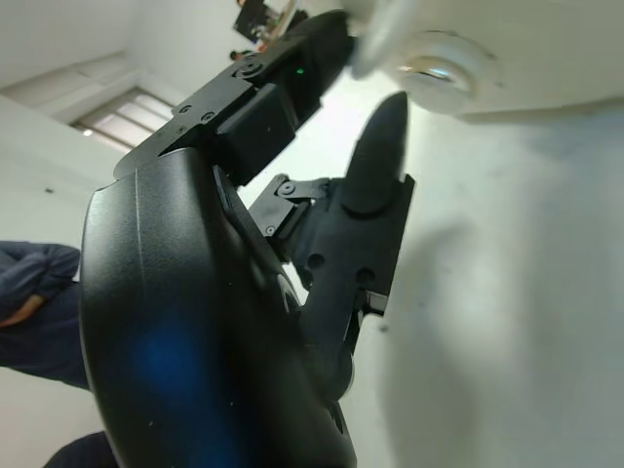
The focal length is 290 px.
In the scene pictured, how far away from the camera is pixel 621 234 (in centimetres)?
8.6

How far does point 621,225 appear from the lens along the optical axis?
87 mm
